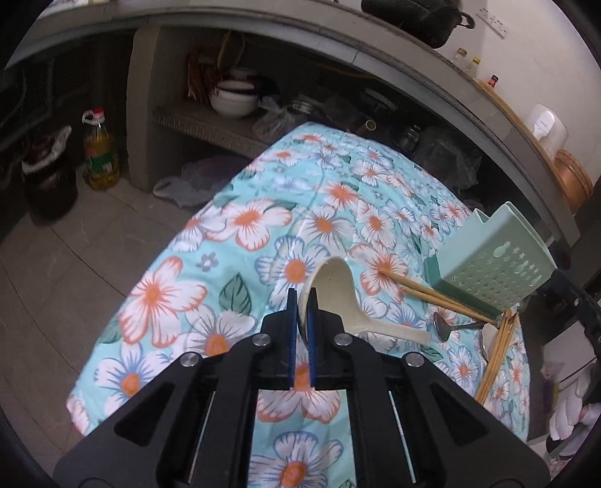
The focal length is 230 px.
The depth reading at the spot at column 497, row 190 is 70.0 cm.
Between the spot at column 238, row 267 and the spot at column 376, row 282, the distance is 12.5 cm.
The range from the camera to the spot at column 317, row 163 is 31.7 cm.
